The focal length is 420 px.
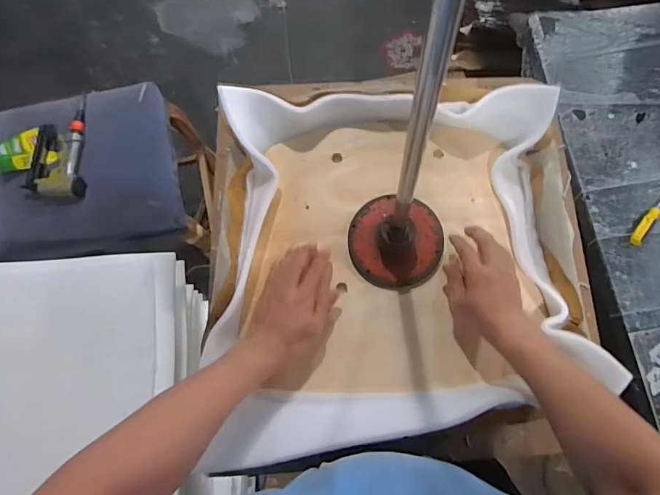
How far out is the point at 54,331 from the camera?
0.940 metres

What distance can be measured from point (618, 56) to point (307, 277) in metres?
1.132

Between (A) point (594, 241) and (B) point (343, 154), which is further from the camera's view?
(A) point (594, 241)

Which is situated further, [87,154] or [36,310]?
[87,154]

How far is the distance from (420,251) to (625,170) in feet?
2.482

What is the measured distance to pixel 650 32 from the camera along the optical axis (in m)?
1.103

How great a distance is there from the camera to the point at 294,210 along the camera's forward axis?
2.273 feet

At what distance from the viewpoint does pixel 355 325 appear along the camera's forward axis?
62.2cm

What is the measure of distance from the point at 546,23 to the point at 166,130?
113.4 centimetres

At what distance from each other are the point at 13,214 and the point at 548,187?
49.93 inches

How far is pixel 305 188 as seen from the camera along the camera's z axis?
70.2cm

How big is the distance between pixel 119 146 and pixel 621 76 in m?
1.385

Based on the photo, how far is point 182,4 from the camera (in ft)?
7.443

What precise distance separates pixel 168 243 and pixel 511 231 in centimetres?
93.2

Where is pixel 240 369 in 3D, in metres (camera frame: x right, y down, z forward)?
(-0.099, 0.141, 0.513)

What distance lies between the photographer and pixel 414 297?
0.624m

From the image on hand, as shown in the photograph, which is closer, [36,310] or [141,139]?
[36,310]

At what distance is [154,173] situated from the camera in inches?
48.12

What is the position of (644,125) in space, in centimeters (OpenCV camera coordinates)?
(84.4, -32.9, 102.6)

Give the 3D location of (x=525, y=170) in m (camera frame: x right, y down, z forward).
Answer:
(0.323, -0.127, 0.658)

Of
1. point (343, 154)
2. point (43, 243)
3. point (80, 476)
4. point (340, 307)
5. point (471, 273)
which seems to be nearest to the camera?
point (80, 476)

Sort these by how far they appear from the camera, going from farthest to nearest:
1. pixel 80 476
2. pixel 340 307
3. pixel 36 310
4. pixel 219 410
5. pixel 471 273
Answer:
pixel 36 310 > pixel 340 307 > pixel 471 273 > pixel 219 410 > pixel 80 476

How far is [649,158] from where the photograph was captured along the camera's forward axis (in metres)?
0.998
